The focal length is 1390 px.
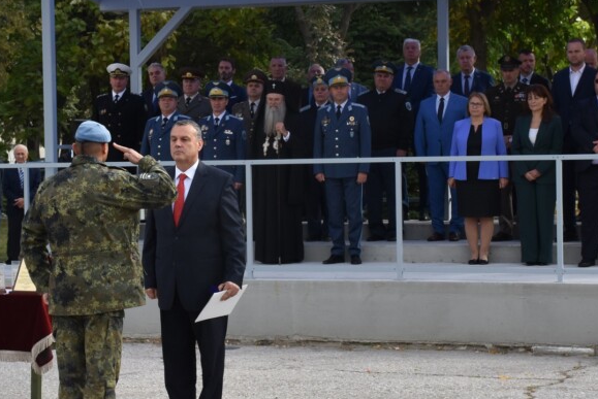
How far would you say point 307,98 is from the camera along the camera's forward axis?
14.6 meters

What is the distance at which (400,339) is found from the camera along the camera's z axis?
38.0ft

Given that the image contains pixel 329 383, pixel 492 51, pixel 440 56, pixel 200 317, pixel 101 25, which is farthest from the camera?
pixel 492 51

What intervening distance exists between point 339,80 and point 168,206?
5.05 metres

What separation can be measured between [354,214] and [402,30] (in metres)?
18.5

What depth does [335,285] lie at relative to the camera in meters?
11.8

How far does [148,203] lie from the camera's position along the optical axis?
7.13m

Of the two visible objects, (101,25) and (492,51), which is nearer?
(101,25)

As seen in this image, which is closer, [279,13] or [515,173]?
[515,173]

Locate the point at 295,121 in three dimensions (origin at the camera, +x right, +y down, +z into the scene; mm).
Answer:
(-30, -748, 13243)

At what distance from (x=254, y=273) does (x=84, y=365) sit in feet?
16.5

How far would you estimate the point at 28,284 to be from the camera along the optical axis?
857 cm

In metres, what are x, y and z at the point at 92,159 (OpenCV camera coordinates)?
(-1.08, -0.21, 7.22)

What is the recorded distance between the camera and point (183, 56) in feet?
106

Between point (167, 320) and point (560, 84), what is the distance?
6.22 meters

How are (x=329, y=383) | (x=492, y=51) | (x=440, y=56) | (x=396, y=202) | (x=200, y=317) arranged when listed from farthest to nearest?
(x=492, y=51)
(x=440, y=56)
(x=396, y=202)
(x=329, y=383)
(x=200, y=317)

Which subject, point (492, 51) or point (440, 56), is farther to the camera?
point (492, 51)

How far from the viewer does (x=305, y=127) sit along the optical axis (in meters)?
13.2

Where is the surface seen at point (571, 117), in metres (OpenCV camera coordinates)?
(2.42, -0.73, 12.41)

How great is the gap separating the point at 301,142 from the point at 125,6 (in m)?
4.62

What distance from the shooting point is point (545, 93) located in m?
12.2

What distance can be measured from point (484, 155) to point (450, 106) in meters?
1.03

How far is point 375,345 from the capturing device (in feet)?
38.0
